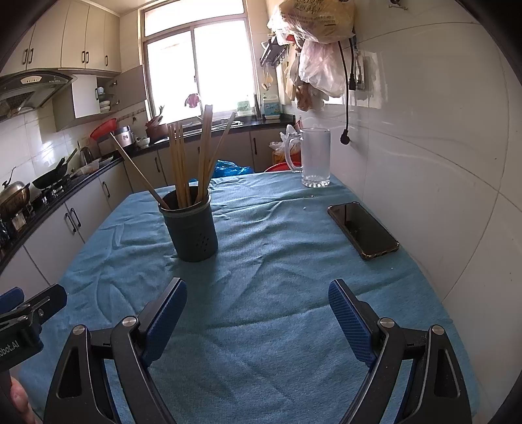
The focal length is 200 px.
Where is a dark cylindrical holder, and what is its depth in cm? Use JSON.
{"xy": [191, 227], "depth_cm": 27.8}
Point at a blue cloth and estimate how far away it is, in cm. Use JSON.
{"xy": [258, 348], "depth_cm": 18.8}
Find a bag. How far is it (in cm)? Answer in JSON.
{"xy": [321, 69], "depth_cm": 53.1}
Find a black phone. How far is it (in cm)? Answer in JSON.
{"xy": [372, 240], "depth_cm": 30.0}
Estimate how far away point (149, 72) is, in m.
1.426
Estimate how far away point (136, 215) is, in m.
0.480
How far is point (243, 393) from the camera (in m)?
0.144
